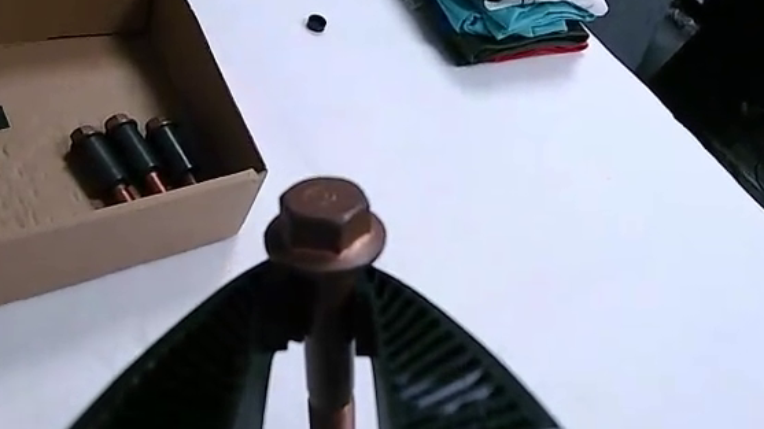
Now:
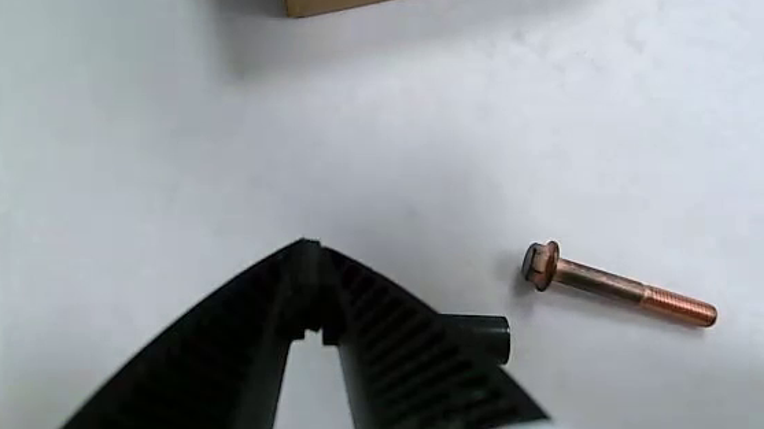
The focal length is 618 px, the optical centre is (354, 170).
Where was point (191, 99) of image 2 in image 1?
out of view
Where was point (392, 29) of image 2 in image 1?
[7, 341]
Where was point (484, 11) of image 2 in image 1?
[111, 309]
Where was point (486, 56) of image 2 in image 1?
[108, 364]
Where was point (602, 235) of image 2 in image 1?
out of view
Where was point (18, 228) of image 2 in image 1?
out of view
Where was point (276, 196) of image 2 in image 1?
out of view
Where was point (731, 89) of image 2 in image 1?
hidden
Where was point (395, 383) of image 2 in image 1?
on the gripper
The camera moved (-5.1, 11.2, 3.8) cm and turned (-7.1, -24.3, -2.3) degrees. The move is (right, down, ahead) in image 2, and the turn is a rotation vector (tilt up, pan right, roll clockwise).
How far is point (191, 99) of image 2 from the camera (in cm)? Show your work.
In image 1: out of view, so can't triangulate
Depth by eye ≈ 30.2 cm
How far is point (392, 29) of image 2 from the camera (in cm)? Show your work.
In image 1: (7, 341)
Lens distortion: small
Without the rotation = (7, 341) rotated by (7.1, 24.3, 2.3) degrees = (300, 237)
Disparity in y = 237 - 29 = 208 px
Pixels from centre = 237 - 170 = 67 px
Depth = (focal length * move down - pixels from centre * move ahead) / disparity = (618 * 11.2 - 67 * 3.8) / 208 = (6921.6 - 254.6) / 208 = 6667 / 208 = 32.1 cm
